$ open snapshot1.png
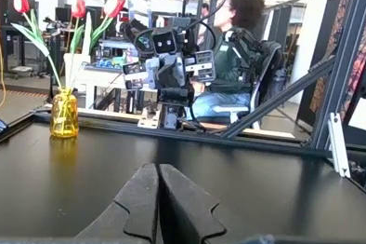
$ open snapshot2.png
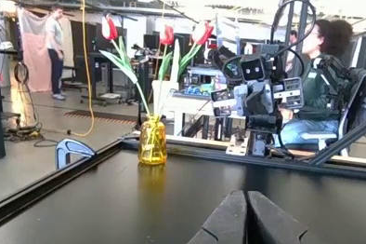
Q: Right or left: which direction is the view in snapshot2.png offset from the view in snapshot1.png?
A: Left.
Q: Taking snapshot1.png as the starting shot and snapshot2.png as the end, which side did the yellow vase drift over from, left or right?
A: Left.
